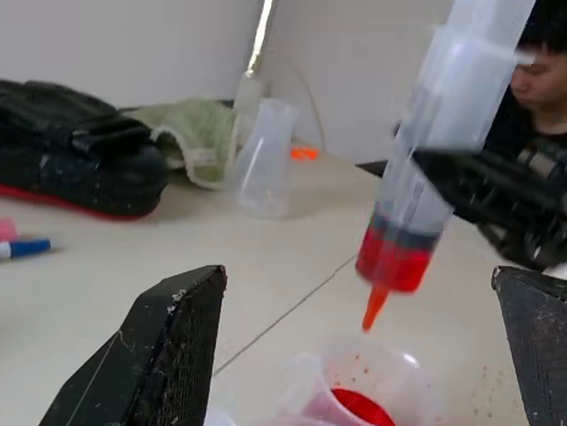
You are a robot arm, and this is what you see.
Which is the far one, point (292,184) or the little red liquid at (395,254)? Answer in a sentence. In terms of distance to the camera, between point (292,184) and the little red liquid at (395,254) the larger belongs to point (292,184).
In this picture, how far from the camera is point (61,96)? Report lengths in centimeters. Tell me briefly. Point (61,96) has a depth from the camera of 53.9 centimeters.
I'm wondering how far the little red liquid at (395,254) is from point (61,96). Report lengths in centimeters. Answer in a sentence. The real-world distance between point (61,96) and the little red liquid at (395,254) is approximately 43.8 centimeters.
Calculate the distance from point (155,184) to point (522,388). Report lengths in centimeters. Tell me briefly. Straight-line distance, point (155,184) to point (522,388): 46.7 centimeters.
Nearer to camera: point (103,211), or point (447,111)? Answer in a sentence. Of point (103,211) and point (447,111), the camera is closer to point (447,111).
